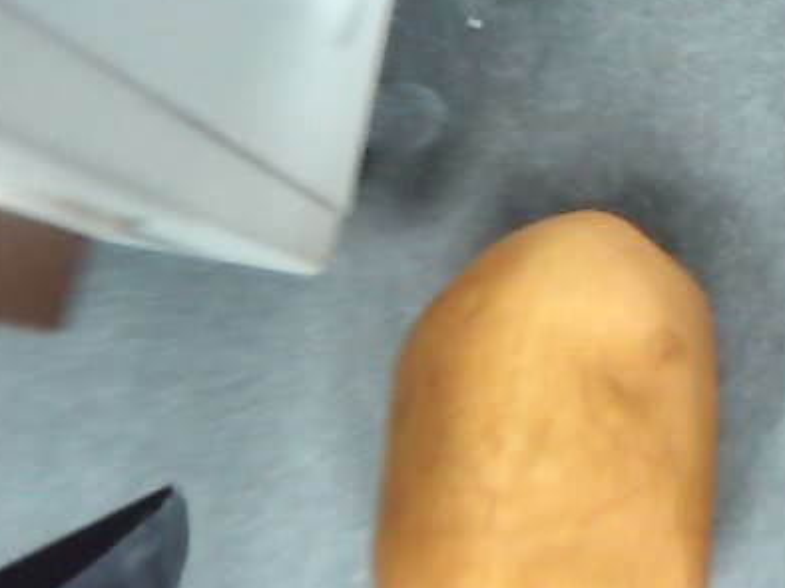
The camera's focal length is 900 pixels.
Along its own axes, the gripper should go toward the smooth golden-brown potato by 0.2 inches to the right and 0.1 inches up.
